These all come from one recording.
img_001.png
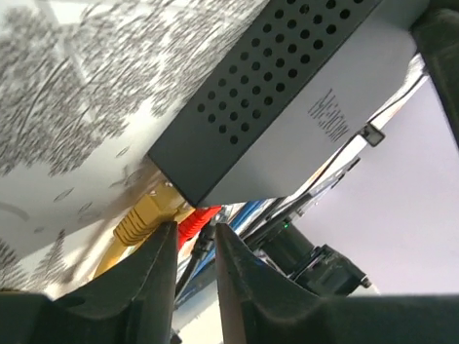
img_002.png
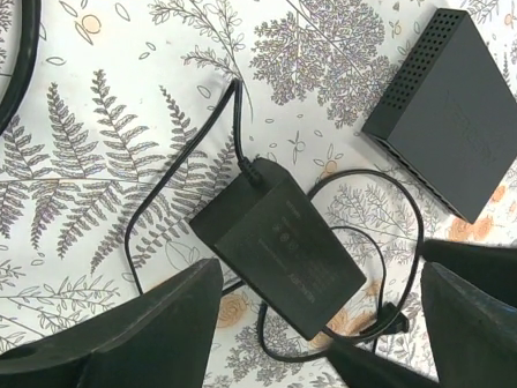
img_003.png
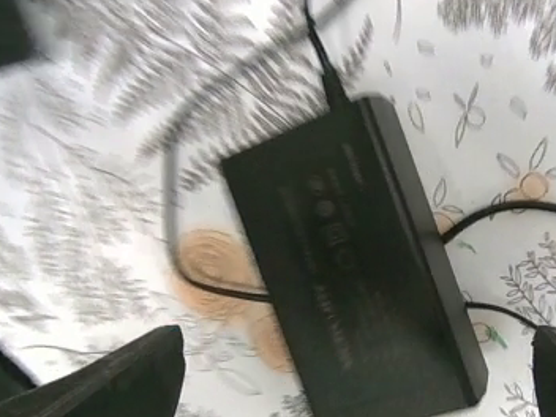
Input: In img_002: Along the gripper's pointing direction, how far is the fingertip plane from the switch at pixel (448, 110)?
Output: 18.0 cm
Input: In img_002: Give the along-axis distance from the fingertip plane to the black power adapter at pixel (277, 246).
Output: 6.8 cm
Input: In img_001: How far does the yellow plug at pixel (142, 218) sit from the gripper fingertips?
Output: 2.1 cm
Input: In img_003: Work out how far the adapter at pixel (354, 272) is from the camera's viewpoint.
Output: 19.9 cm
